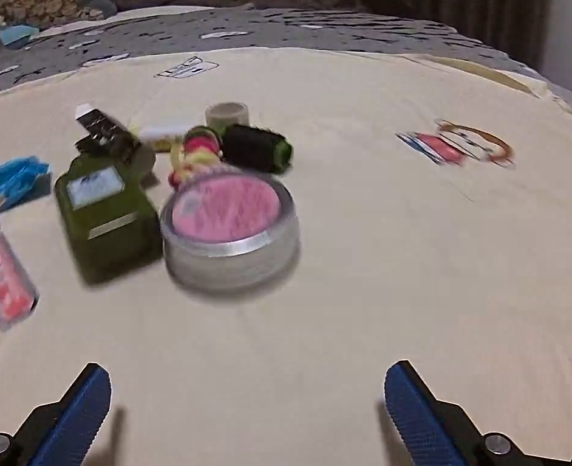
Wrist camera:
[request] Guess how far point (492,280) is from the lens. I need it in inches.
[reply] Somewhere near 6.9 in.
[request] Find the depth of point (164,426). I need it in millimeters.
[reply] Somewhere near 116 mm.
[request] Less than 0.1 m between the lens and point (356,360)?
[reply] Nope.
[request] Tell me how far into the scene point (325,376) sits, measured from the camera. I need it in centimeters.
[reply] Estimated at 13.5 cm.
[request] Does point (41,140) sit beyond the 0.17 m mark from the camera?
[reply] Yep.
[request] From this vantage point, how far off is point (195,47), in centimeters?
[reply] Roughly 56.0 cm.
